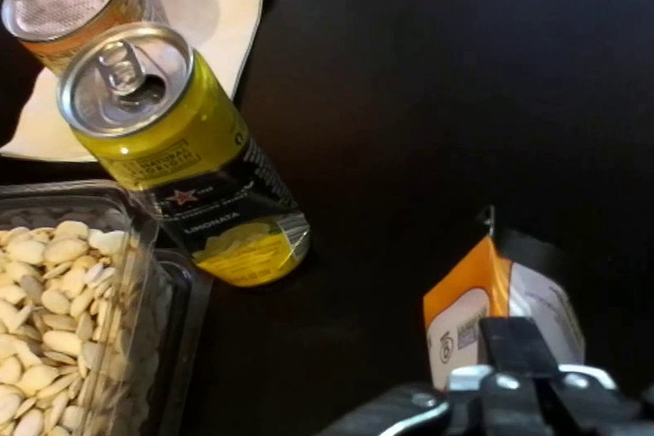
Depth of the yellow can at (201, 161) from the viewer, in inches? Estimated at 9.8 inches.
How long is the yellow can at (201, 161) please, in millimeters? 147 millimeters or so.
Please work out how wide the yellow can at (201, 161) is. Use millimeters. Looks like 55 millimeters.
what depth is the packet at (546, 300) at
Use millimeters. Depth: 183 millimeters.
